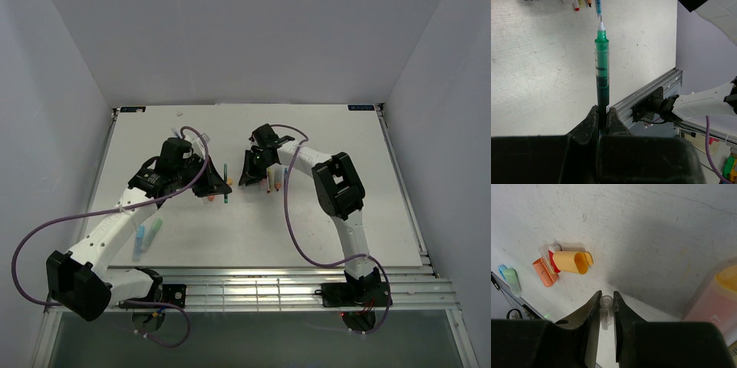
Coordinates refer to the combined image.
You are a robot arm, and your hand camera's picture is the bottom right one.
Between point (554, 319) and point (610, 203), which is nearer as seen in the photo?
point (610, 203)

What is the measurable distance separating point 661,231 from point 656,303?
64 mm

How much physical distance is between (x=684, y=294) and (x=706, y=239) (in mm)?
43

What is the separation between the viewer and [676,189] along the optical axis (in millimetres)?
78

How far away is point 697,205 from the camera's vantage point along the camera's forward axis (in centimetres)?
7.6

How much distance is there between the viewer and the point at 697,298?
0.345ft

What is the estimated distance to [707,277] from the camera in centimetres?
9.3

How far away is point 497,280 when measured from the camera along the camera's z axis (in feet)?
1.987

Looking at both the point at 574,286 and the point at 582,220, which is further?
the point at 574,286

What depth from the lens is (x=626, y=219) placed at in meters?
0.105

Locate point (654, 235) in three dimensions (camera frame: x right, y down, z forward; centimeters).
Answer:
(2.7, -2.8, 9.9)

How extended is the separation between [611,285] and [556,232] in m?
0.084

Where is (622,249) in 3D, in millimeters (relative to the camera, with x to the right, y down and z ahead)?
(7, -23, 122)

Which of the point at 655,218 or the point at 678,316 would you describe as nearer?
the point at 655,218

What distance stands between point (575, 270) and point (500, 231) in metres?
0.217

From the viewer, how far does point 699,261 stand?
0.091 metres

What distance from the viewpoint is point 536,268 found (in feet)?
0.662
